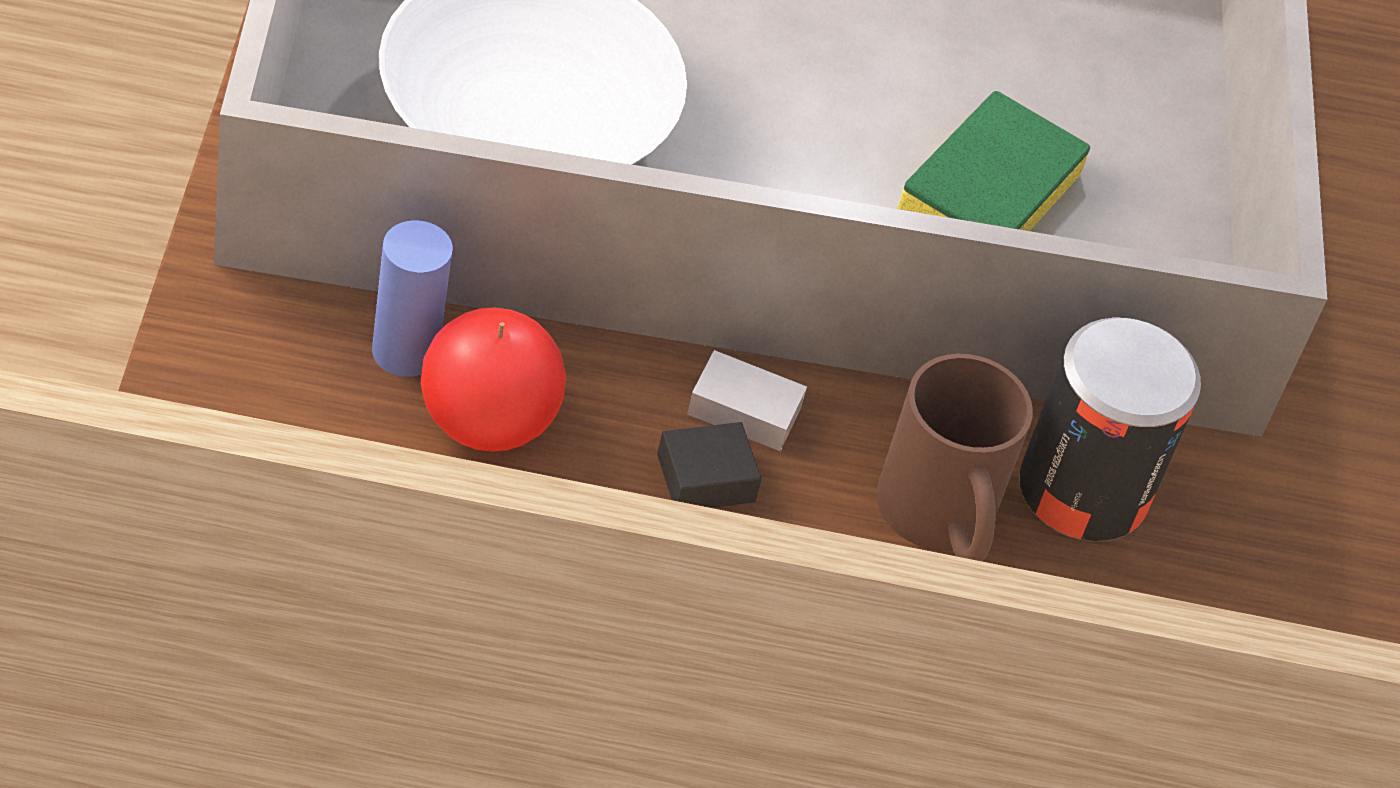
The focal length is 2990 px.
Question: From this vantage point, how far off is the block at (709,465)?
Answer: 1.60 meters

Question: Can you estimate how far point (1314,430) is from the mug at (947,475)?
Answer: 0.27 meters

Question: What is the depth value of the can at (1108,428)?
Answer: 1.56 meters

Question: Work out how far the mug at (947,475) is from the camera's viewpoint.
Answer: 1.57 meters

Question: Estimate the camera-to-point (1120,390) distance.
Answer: 1.56 meters

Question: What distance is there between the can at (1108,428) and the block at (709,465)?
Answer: 0.21 meters

